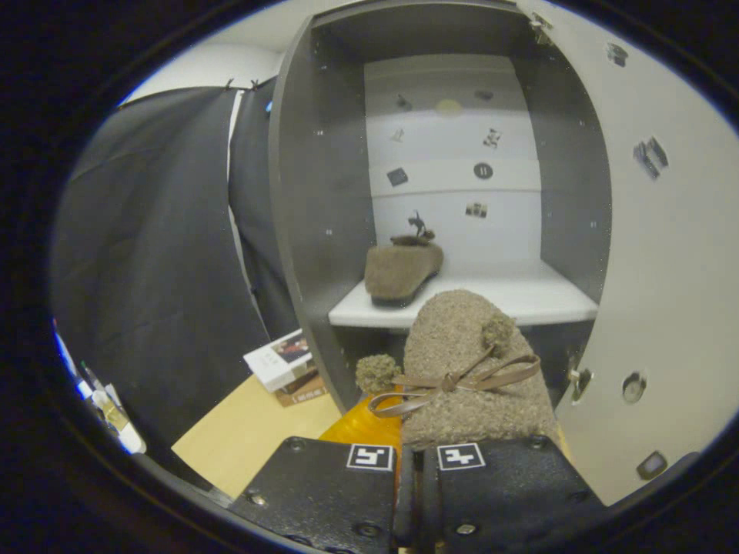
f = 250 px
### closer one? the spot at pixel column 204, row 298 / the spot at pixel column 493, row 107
the spot at pixel column 493, row 107

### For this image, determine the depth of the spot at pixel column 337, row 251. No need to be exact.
359 mm

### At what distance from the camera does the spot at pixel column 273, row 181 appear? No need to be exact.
241 mm

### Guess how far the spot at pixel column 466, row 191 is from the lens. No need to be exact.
448 mm

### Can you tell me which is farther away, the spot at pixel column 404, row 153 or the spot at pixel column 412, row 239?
the spot at pixel column 404, row 153

